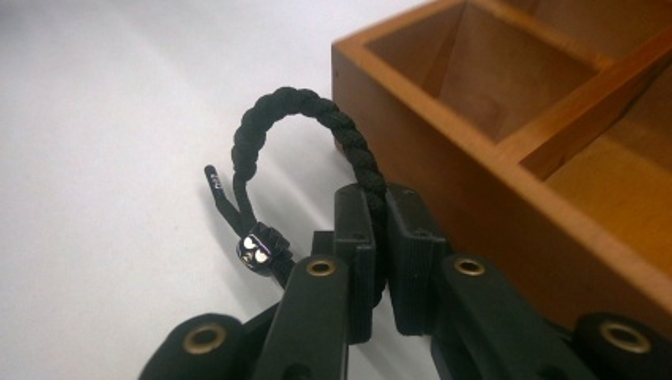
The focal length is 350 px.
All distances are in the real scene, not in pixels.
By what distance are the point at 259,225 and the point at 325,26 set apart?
164 millimetres

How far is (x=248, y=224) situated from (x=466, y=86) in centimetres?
11.4

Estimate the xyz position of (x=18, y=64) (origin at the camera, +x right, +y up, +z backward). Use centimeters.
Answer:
(-17.4, 6.9, -18.8)

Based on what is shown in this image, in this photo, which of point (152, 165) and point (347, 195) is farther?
point (152, 165)

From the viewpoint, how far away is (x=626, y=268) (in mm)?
69

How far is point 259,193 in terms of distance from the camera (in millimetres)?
140

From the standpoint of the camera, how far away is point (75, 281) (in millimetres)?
119

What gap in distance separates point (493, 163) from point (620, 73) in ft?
0.198

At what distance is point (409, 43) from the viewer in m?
0.130

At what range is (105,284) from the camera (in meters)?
0.118

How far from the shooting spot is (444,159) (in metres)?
0.096

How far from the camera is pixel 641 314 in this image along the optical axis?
69 mm

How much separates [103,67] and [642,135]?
0.902 feet

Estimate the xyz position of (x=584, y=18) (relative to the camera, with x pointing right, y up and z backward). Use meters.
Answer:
(0.116, 0.080, -0.160)

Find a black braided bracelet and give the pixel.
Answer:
(324, 110)

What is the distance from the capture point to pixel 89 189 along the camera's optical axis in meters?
0.141

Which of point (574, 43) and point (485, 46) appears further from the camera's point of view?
point (485, 46)

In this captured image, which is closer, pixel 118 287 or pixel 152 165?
pixel 118 287
